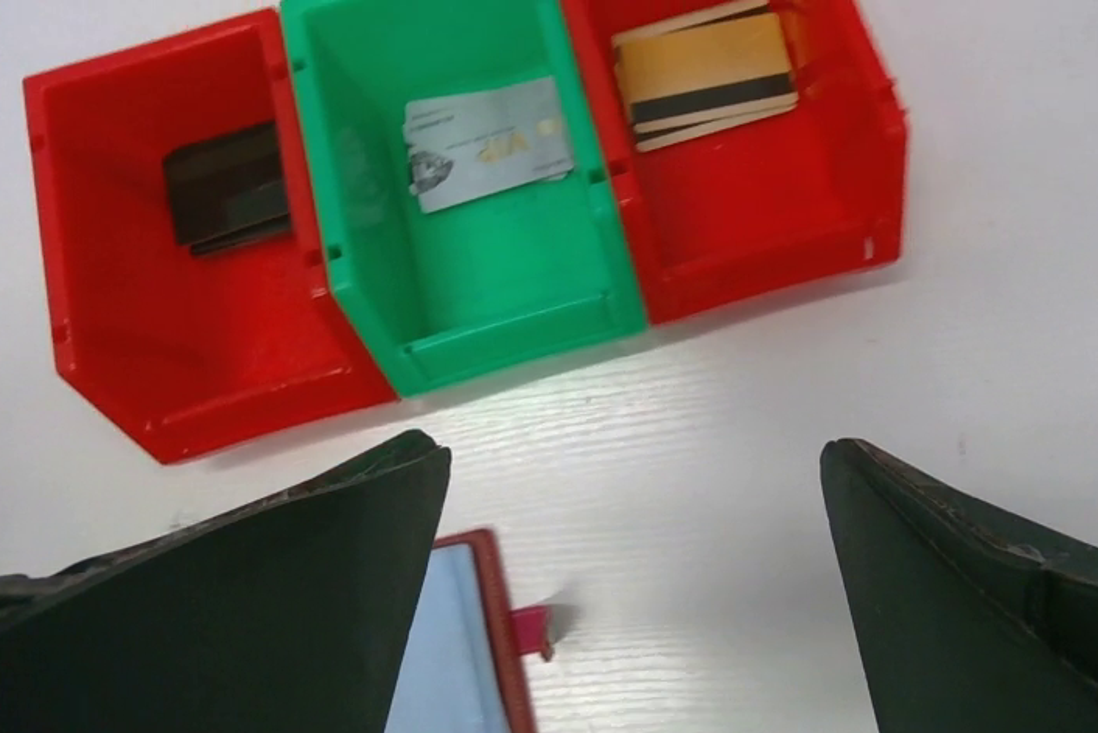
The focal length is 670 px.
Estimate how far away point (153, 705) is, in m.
0.063
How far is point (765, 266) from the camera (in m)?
0.302
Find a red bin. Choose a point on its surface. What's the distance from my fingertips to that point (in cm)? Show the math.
Where the fingertips would meet: at (632, 453), depth ≈ 14.9 cm
Red bin: at (206, 343), depth ≈ 34.7 cm
Ahead = object depth - fingertip depth = 34.7 - 14.9 = 19.8 cm
Right of the fingertips ≈ -22.6 cm
Down from the fingertips ≈ -3.3 cm
Distance = √(ahead² + right² + down²) = √(19.8² + (-22.6)² + (-3.3)²) = 30.2 cm
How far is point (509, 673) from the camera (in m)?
0.317
